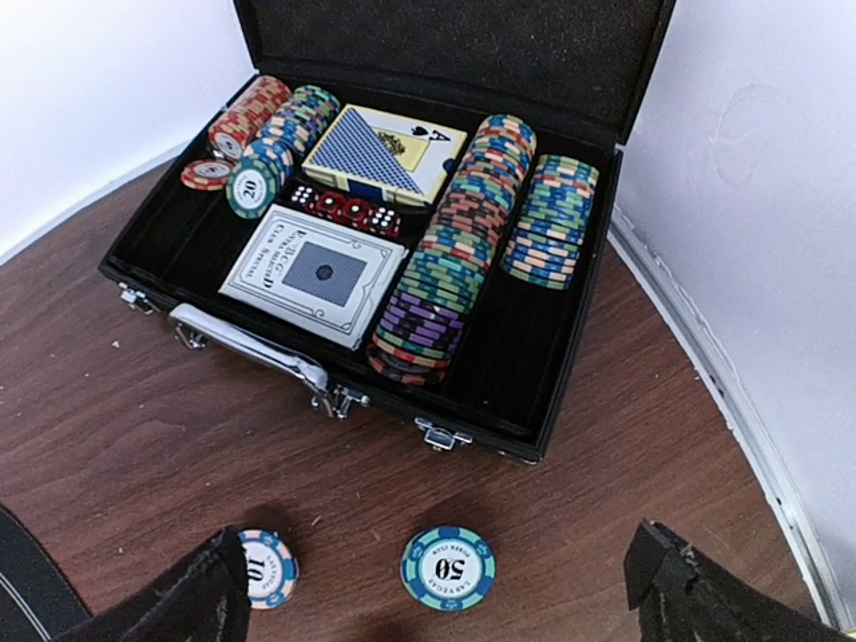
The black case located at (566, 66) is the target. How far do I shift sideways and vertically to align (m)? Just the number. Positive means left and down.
[-0.079, -0.132]

